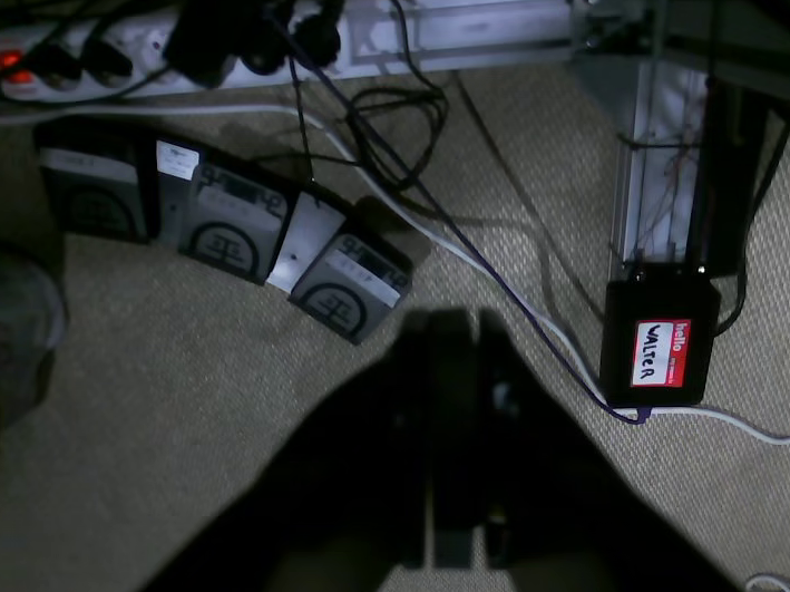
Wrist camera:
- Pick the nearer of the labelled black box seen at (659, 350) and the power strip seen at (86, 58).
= power strip
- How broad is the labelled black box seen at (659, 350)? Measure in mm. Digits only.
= 100
